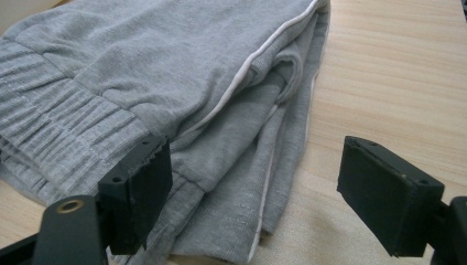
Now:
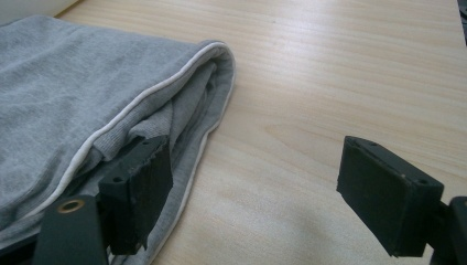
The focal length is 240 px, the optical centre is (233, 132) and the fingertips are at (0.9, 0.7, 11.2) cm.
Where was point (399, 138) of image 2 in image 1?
[402, 145]
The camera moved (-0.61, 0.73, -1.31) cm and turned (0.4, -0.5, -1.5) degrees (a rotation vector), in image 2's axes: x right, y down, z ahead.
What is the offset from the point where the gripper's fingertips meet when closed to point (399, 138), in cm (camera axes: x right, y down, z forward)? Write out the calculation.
Same point in image 1: (402, 145)
Lens distortion: small
With the camera's turn undone = (402, 145) rotated by (-0.4, 0.5, 1.5) degrees = (405, 151)
Disparity in y = 151 - 138 = 13 px
Pixels from centre = 151 - 132 = 19 px
Depth = (focal length * move down - pixels from centre * move ahead) / disparity = (240 * 0.73 - 19 * (-1.31)) / 13 = (175.2 - (-24.89)) / 13 = 200.09 / 13 = 15.4 cm
Right of the camera = (x - centre x) * depth / focal length = (399 - 233) * 15.4 / 240 = 10.7 cm
Down from the camera = (y - centre y) * depth / focal length = (138 - 132) * 15.4 / 240 = 0.4 cm
Offset = (right, down, depth) - fingertips = (10.7, 0.4, 15.4) - (0.9, 0.7, 11.2) = (9.8, -0.3, 4.2) cm
Between the fingers? no
